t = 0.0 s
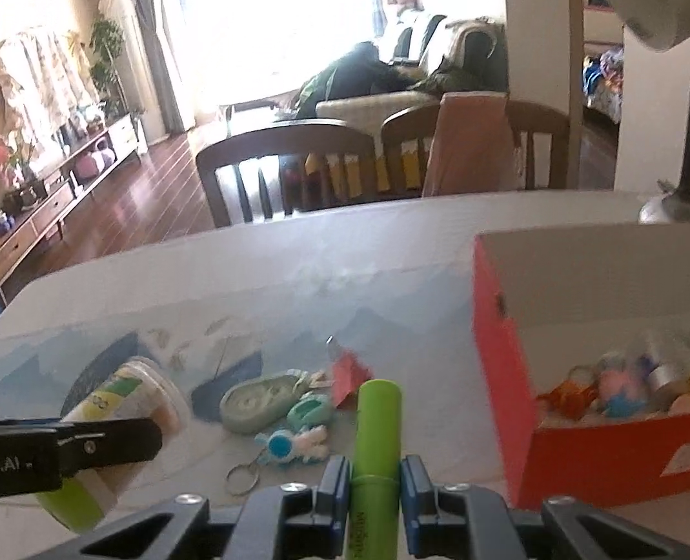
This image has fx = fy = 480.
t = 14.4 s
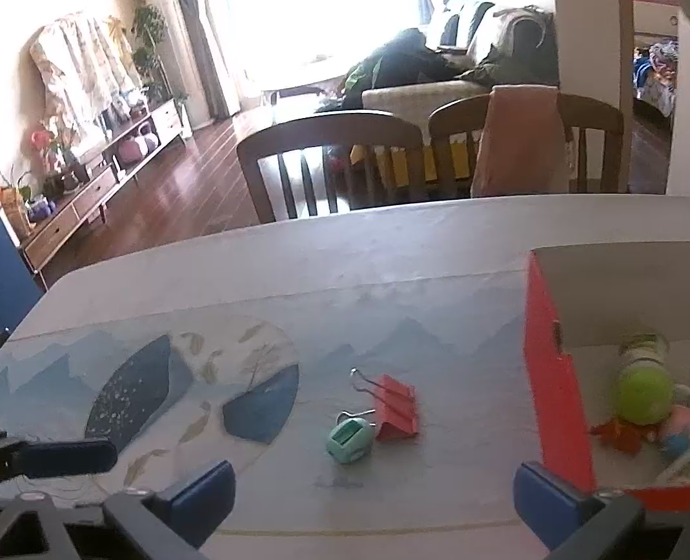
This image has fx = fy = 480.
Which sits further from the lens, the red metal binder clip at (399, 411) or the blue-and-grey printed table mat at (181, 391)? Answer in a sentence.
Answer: That would be the blue-and-grey printed table mat.
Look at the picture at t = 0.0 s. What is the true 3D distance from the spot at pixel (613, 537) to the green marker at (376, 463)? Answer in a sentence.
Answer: They're about 69mm apart.
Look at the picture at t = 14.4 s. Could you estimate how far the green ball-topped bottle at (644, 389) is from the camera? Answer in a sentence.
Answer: I'd say 275mm.
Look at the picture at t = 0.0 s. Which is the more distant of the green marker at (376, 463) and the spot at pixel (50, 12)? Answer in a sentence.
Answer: The spot at pixel (50, 12) is deeper.
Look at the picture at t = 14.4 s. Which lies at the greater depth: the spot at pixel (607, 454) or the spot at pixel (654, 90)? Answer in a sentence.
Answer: The spot at pixel (654, 90) lies farther out.
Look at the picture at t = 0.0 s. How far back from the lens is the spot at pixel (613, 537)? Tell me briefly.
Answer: Maybe 66mm.
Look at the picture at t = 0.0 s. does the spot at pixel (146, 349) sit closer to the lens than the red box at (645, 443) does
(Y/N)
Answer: N
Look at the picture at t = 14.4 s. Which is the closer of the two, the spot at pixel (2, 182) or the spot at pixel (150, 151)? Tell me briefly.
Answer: The spot at pixel (2, 182), it seems.
